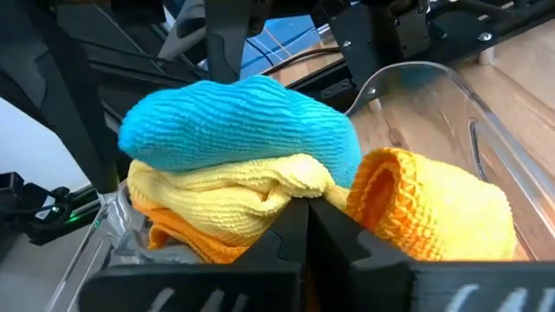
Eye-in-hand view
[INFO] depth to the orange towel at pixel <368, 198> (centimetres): 9
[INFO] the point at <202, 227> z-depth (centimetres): 11
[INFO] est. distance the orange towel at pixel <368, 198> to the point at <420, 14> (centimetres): 24
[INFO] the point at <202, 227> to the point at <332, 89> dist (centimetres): 24
